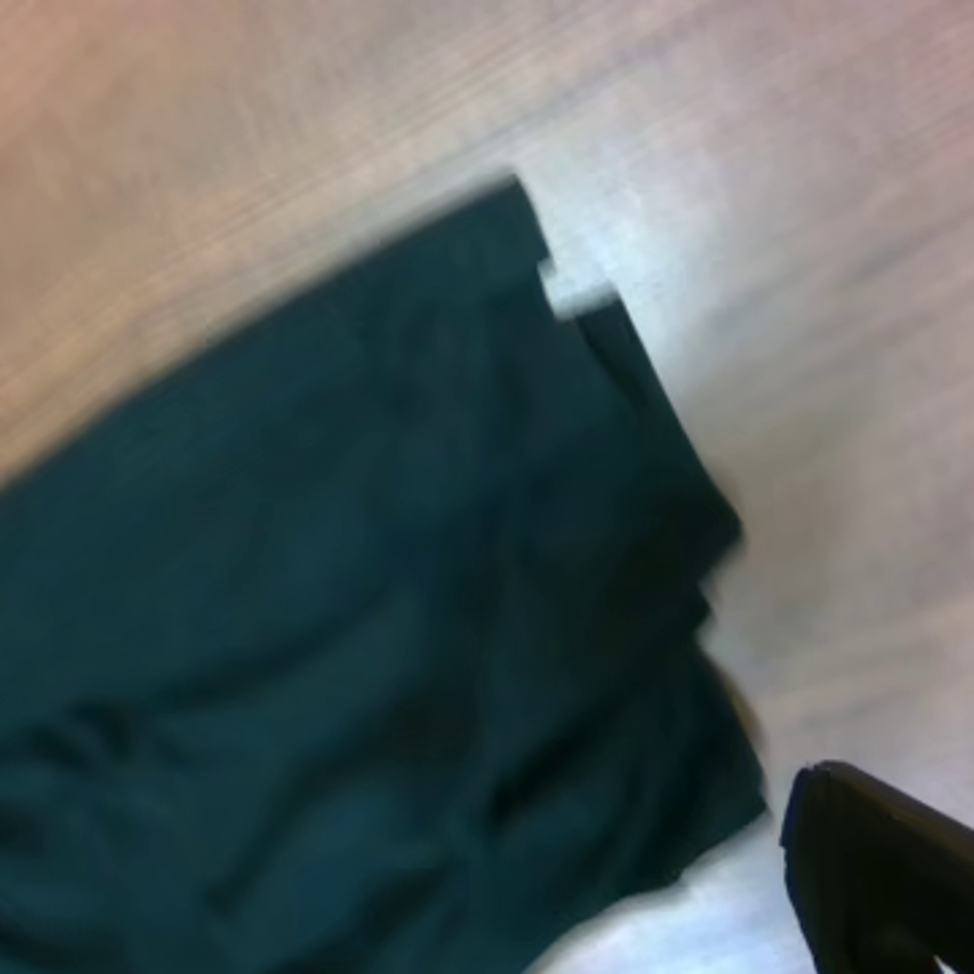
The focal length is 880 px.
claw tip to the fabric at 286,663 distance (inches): 9.7
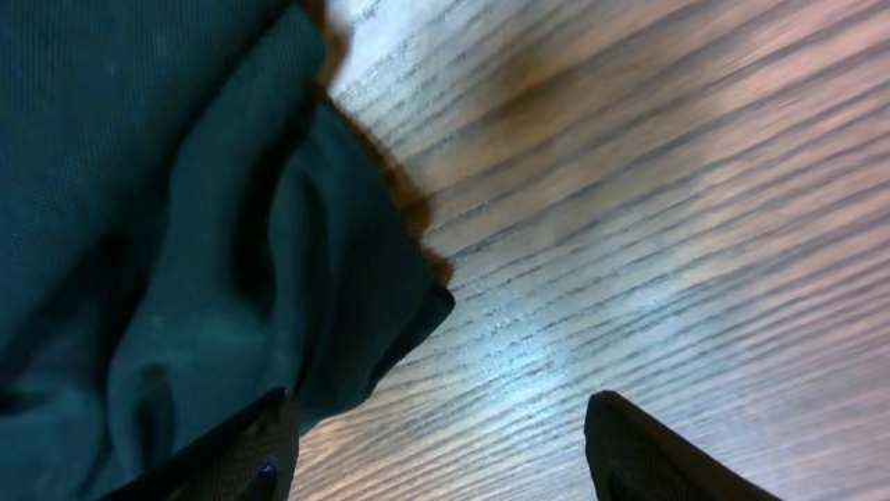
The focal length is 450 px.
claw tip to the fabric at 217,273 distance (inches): 2.3
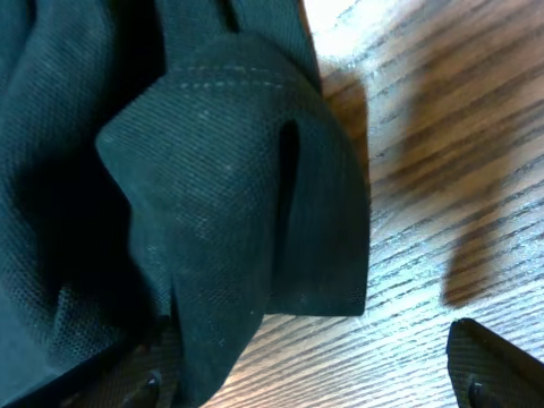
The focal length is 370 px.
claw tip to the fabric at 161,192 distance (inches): 2.0
